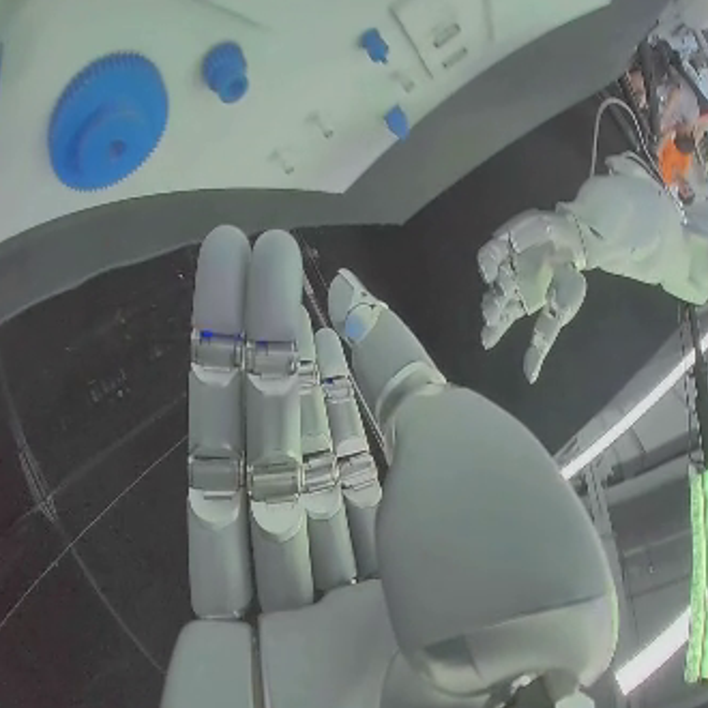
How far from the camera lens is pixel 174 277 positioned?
2.295 feet

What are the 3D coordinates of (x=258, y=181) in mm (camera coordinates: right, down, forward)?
(-91, -128, 250)

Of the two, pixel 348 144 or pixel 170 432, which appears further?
pixel 170 432

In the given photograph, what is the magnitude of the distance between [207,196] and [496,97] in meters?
0.379

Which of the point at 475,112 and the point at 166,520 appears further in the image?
the point at 166,520

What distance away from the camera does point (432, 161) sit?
0.472m

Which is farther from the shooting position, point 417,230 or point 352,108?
point 417,230

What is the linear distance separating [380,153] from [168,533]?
0.747m

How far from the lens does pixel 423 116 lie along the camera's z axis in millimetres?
305

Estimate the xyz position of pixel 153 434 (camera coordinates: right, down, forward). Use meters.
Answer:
(-0.500, 0.138, 0.620)

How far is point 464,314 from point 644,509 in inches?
105.12

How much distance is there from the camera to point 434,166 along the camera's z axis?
0.495 meters

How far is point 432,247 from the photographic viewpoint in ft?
3.469

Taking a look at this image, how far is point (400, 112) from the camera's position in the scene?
259mm

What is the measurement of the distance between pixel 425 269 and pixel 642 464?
9.975 ft

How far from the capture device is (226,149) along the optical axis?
0.618 ft

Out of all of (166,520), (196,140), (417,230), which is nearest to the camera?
(196,140)

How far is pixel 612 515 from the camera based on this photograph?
1864 millimetres

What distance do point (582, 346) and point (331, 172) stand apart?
4.274ft

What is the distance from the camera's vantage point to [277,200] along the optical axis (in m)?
0.306

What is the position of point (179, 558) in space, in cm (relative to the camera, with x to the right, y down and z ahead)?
(-43.6, 36.5, 56.1)

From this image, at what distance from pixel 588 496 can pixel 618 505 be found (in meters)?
0.505

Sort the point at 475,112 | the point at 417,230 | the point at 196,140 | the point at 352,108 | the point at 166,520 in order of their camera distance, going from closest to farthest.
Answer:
the point at 196,140
the point at 352,108
the point at 475,112
the point at 166,520
the point at 417,230
